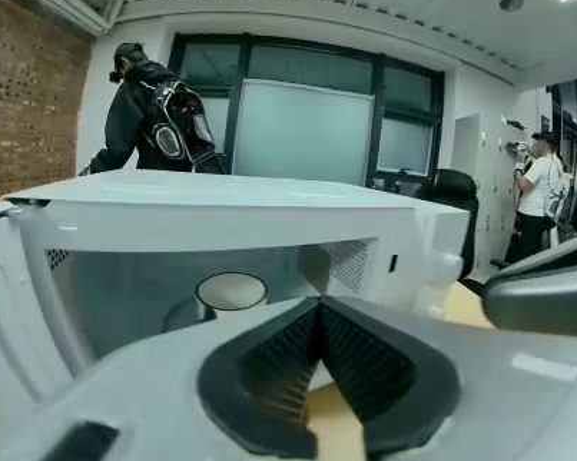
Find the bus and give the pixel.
Not in frame
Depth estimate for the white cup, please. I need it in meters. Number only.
0.24
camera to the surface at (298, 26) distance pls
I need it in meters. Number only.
1.77
